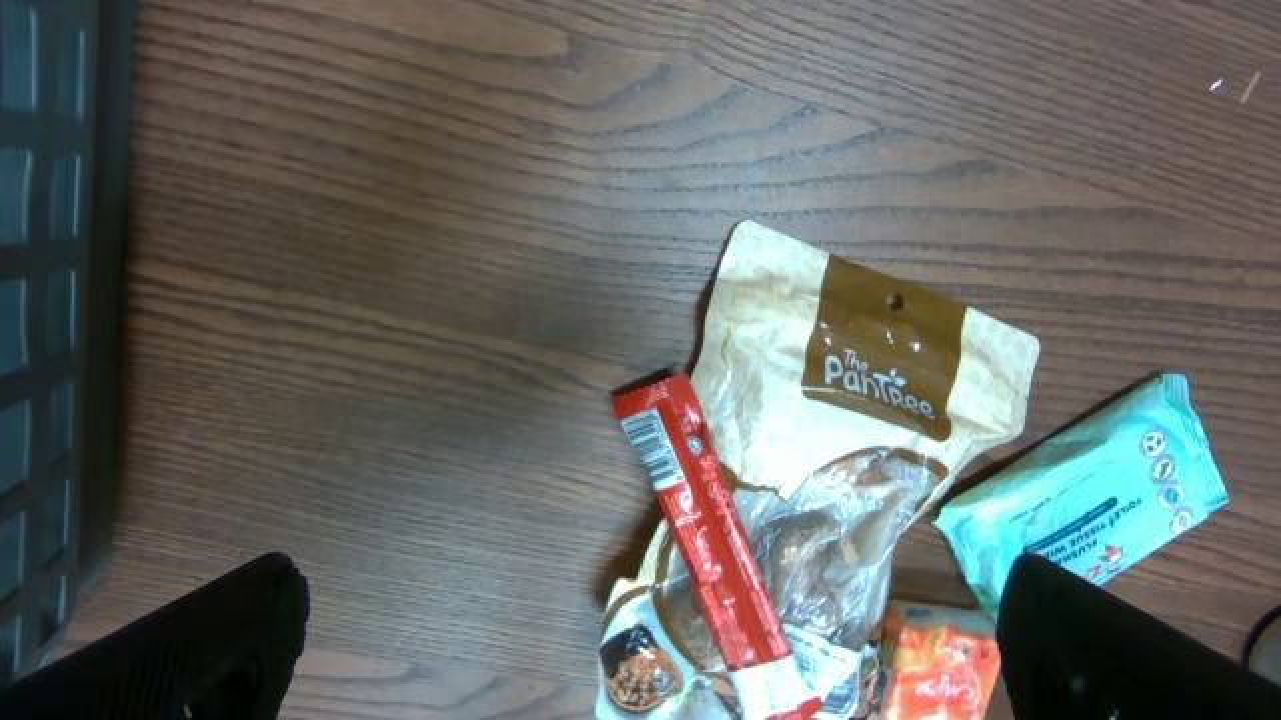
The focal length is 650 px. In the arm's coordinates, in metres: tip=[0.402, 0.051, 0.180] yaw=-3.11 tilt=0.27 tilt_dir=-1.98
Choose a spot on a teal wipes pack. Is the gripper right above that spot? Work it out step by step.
Teal wipes pack: at (1101, 497)
Going straight down, the gripper lands at: (590, 350)
Gap right in the image: about 0.230 m
Gap up in the image: about -0.067 m
Image right, in the arm's axes = (cos(yaw), sin(yaw)) = (cos(-3.11), sin(-3.11)) = (-1.000, -0.032)
Image up, in the arm's axes = (-sin(yaw), cos(yaw)) = (0.032, -1.000)
Move = gap right * image right + gap up * image up = 0.230 * (-1.000, -0.032) + (-0.067) * (0.032, -1.000) = (-0.232, 0.060) m
Goal = tip + move = (0.402, 0.051) + (-0.232, 0.060) = (0.170, 0.111) m
Distance to move = sqrt((-0.232)^2 + 0.060^2) = 0.240 m
Lined up (within 0.02 m)? 0.240 >= 0.02, so no
